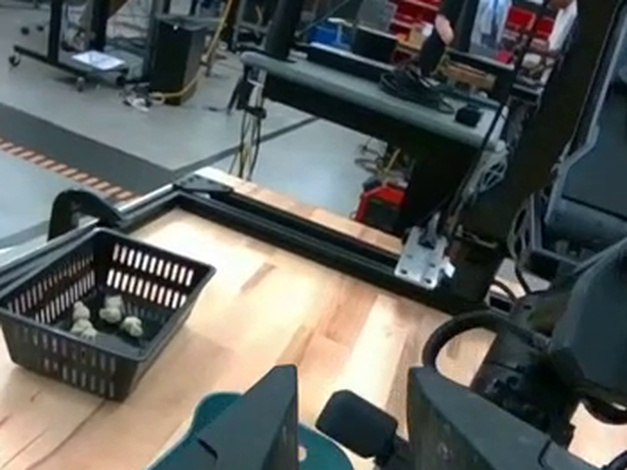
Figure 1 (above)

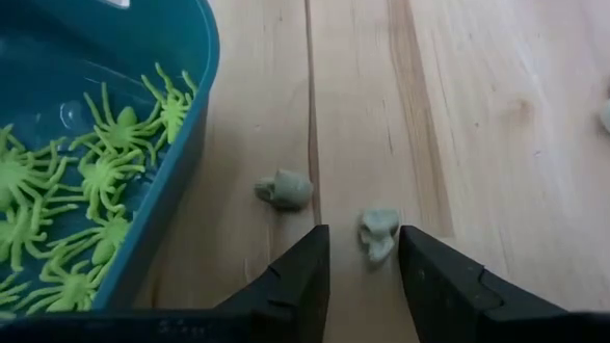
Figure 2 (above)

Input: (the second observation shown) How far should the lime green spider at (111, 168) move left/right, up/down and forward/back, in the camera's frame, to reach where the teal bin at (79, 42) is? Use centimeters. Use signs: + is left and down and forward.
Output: [1.4, -4.5, 0.4]
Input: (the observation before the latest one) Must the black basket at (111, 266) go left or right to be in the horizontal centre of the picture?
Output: right
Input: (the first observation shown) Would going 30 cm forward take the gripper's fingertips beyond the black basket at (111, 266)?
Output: nope
